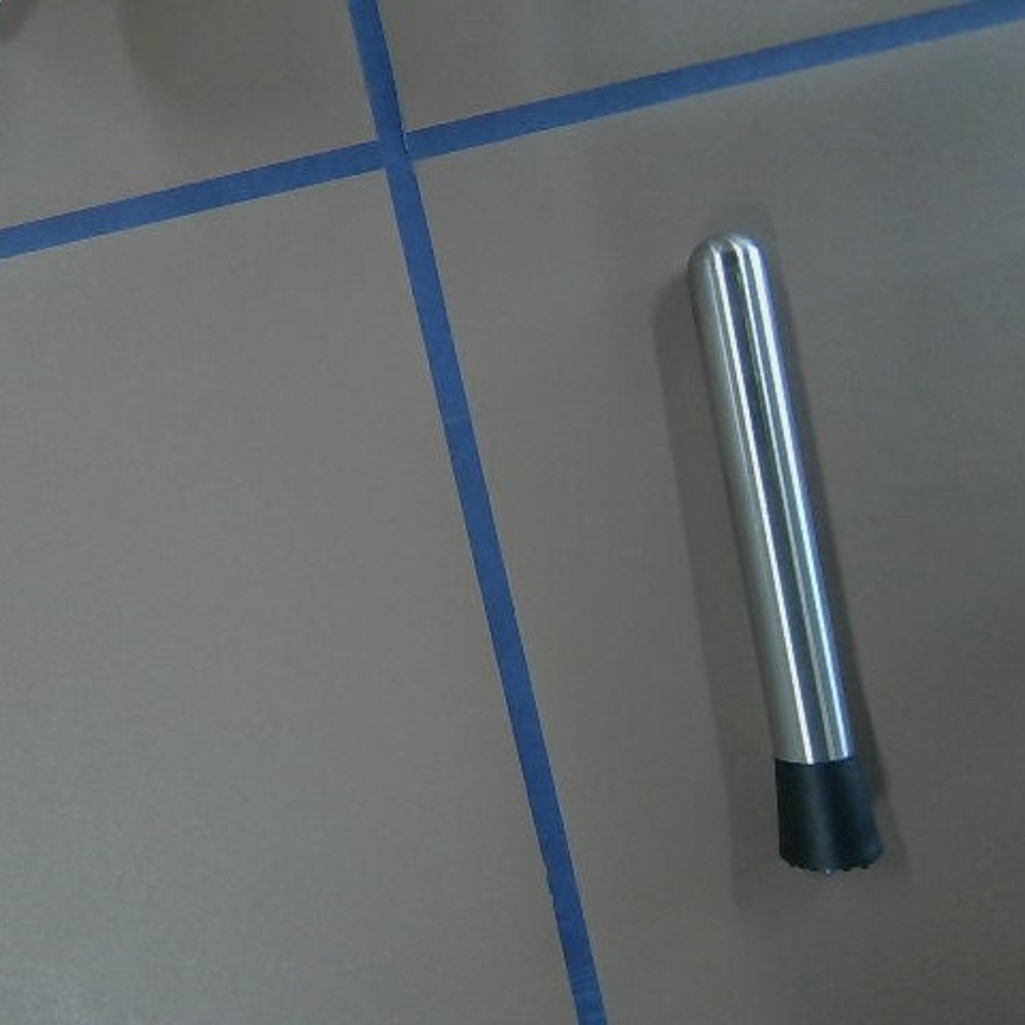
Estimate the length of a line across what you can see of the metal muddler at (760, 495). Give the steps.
Actual size ≈ 21.1 cm
Edge pixels: (709, 239), (835, 869)
Apparent size = √((835 − 709)² + (869 − 239)²) = 642 px
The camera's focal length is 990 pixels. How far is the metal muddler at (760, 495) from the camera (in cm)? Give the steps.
Distance from the camera = focal length × actual size ÷ apparent size = 990 × 21.1 ÷ 642 = 32.5 cm
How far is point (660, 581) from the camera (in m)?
0.343
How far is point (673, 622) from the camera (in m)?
0.343
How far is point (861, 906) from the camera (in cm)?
34.6
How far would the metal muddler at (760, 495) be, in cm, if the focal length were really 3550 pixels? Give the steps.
Distance from the camera = focal length × actual size ÷ apparent size = 3550 × 21.1 ÷ 642 = 116.7 cm
